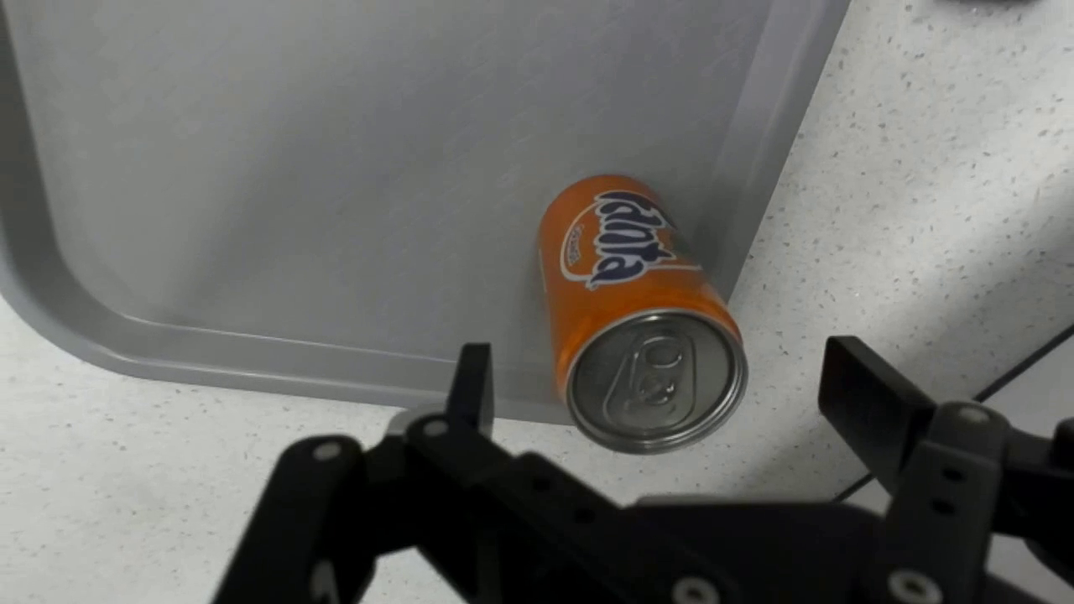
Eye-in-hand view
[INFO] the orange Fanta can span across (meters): 0.054
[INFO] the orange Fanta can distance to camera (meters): 0.181
